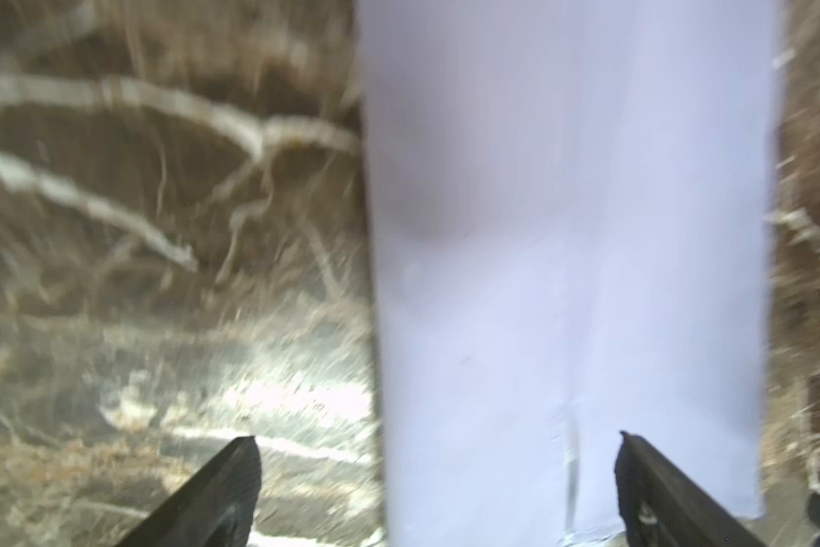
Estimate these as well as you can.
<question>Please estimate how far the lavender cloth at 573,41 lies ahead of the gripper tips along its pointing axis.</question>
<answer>12.2 centimetres</answer>
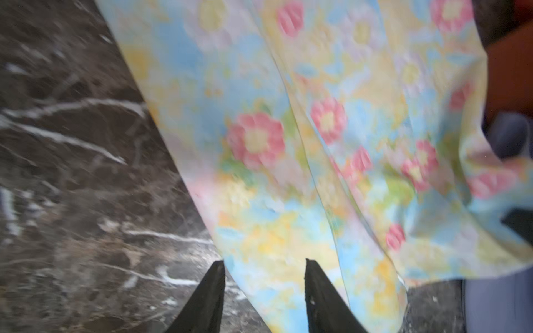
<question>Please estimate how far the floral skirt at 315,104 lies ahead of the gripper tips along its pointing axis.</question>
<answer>13.8 centimetres</answer>
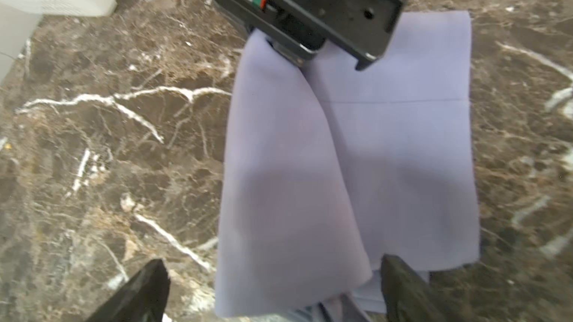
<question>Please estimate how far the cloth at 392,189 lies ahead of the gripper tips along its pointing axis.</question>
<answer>6.3 centimetres</answer>
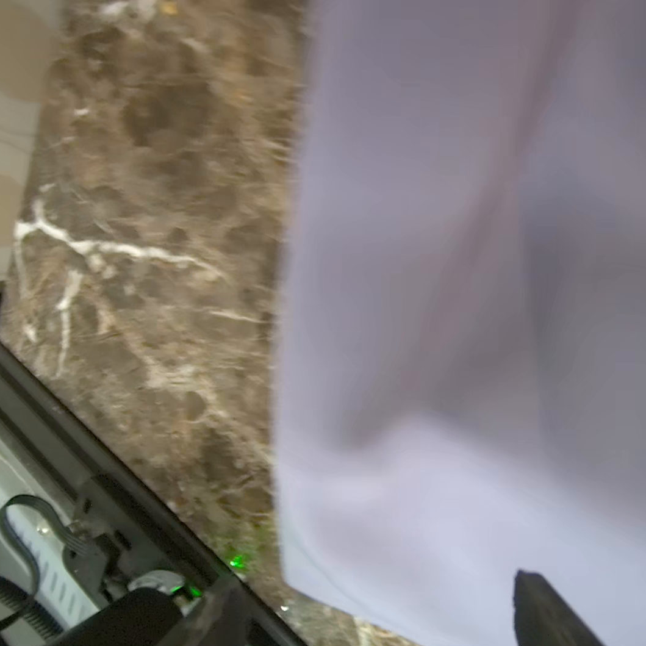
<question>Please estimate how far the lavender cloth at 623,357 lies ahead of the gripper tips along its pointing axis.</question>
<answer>6.8 centimetres</answer>
